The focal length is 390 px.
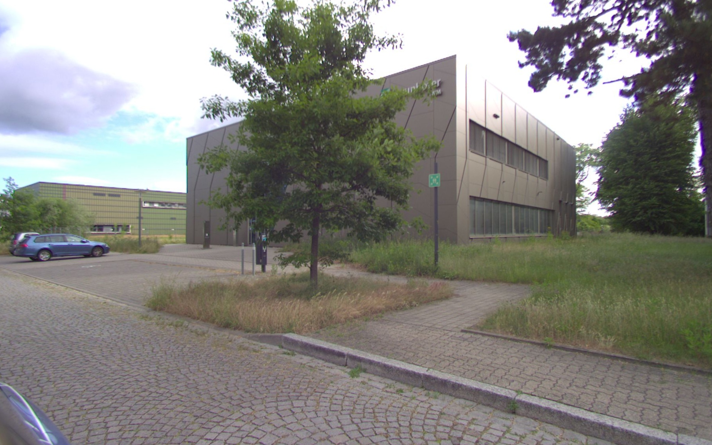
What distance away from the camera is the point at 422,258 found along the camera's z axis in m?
13.0

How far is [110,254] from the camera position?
26302 millimetres

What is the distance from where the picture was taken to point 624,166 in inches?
1702

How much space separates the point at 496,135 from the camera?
24.7 m

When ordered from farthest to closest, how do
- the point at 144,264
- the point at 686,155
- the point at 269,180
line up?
the point at 686,155
the point at 144,264
the point at 269,180

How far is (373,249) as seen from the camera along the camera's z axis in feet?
58.3

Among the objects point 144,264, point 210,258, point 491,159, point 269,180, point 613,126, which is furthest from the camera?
point 613,126

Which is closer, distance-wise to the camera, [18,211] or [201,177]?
[18,211]

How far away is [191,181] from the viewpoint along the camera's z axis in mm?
36557

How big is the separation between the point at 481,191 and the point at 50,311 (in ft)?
65.4

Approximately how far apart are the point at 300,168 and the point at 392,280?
14.3 feet

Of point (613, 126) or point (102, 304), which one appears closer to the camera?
point (102, 304)

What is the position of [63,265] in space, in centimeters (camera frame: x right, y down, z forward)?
(-1466, 207, 1924)

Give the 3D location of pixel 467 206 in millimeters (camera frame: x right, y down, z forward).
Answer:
(5745, -787, 20466)

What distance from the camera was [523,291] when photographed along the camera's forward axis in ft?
30.8

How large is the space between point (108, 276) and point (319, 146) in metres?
10.3

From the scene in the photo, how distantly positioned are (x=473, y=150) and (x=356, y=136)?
14.6 m

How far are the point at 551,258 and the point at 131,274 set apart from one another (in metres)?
16.1

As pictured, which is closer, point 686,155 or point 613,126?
point 686,155

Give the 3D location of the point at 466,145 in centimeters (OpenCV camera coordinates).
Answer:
(581, -392, 2073)

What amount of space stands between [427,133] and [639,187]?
4367 cm

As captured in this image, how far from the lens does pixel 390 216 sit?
918 centimetres

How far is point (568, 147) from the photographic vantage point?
39.9 metres
